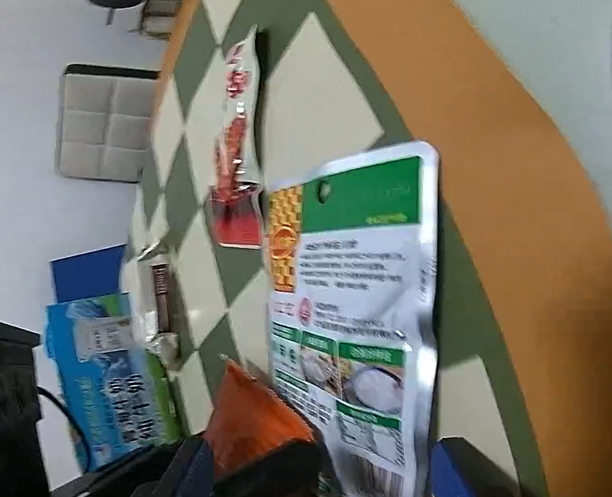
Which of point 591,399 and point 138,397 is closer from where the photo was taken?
point 591,399

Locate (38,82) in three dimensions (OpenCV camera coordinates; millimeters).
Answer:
(-966, -670, 1220)

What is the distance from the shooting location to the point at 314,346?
0.494 ft

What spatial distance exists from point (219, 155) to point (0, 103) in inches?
56.65

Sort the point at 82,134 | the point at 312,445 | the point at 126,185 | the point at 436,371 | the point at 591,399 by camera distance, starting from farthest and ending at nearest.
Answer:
the point at 126,185
the point at 82,134
the point at 312,445
the point at 436,371
the point at 591,399

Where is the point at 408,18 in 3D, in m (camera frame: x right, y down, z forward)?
(0.029, -0.071, 0.110)

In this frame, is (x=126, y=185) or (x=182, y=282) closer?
(x=182, y=282)

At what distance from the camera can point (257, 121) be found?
187mm

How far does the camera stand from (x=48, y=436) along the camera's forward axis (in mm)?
756

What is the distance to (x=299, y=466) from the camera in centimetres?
13.9

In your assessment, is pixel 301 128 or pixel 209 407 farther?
pixel 209 407

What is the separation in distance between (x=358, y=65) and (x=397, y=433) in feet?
0.39

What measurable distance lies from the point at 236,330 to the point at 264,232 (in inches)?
2.61

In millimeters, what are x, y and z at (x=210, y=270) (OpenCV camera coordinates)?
(-58, 12, 250)

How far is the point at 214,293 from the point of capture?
246mm

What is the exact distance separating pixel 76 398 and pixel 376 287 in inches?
12.38

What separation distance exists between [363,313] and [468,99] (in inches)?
2.80

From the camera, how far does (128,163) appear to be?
1142 mm

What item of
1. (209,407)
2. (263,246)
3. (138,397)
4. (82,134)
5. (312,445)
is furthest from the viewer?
(82,134)

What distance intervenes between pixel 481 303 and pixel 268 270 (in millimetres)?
109

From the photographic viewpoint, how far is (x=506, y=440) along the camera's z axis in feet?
0.29

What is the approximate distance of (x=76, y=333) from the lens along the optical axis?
0.34m

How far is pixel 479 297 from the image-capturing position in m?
0.10
